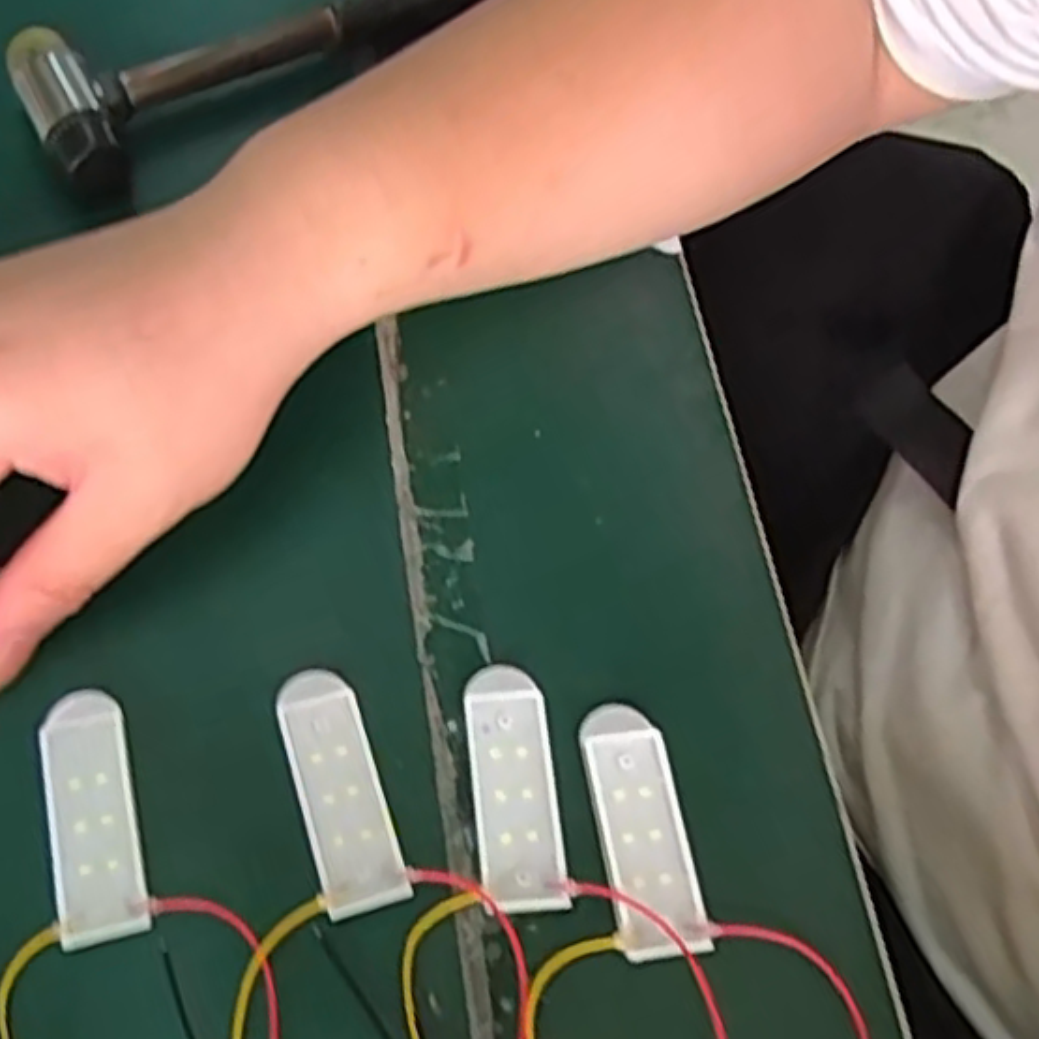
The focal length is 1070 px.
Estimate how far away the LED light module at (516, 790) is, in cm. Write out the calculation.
Endpoints: (497, 666), (529, 913)
Actual size ≈ 6.1 cm
Size in pixels = √((529 − 497)² + (913 − 666)²) = 249 px
Distance = focal length × actual size / size in pixels = 1070 × 6.1 / 249 = 26.2 cm
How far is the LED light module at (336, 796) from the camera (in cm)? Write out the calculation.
Endpoints: (301, 672), (370, 913)
Actual size ≈ 6.1 cm
Size in pixels = √((370 − 301)² + (913 − 672)²) = 251 px
Distance = focal length × actual size / size in pixels = 1070 × 6.1 / 251 = 26.0 cm
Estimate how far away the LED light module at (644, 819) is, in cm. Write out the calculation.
Endpoints: (618, 704), (669, 959)
Actual size ≈ 6.3 cm
Size in pixels = √((669 − 618)² + (959 − 704)²) = 260 px
Distance = focal length × actual size / size in pixels = 1070 × 6.3 / 260 = 25.9 cm
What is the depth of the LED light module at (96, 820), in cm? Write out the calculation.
Endpoints: (73, 693), (107, 943)
Actual size ≈ 6.0 cm
Size in pixels = √((107 − 73)² + (943 − 693)²) = 252 px
Distance = focal length × actual size / size in pixels = 1070 × 6.0 / 252 = 25.5 cm
